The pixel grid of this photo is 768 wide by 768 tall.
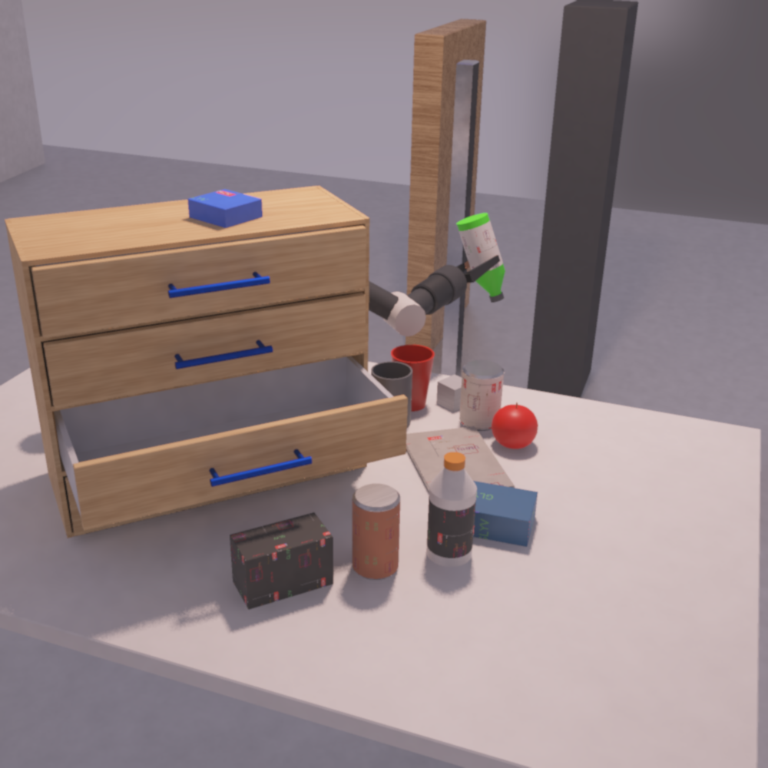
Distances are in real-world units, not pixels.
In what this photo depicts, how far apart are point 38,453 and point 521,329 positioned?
2740 mm

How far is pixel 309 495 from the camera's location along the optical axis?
149.1 cm

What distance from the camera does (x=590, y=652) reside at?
118.5 cm

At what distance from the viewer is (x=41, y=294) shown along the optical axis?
120.4 centimetres

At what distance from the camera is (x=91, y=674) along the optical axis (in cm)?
218.7

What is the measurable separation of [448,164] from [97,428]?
2.469 metres

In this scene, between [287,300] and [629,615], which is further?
[287,300]

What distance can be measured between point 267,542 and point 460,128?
1.681 meters

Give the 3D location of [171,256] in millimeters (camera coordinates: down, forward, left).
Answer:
(-171, 1259, 285)

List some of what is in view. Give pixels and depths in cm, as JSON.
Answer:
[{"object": "box", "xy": [282, 560], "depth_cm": 123.6}, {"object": "cup", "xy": [419, 369], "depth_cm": 169.9}]

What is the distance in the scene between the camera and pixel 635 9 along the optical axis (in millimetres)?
3027

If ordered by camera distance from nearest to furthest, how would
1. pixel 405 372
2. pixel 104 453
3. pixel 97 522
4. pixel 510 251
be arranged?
pixel 97 522 → pixel 104 453 → pixel 405 372 → pixel 510 251

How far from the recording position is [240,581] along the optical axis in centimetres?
125.4

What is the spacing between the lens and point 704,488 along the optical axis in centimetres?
152.9

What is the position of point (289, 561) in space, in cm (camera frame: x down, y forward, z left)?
(23.6, 124.3, 12.6)

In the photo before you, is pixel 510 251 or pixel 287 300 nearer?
pixel 287 300

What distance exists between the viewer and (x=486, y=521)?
1.381 metres

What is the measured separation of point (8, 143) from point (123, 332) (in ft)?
17.826
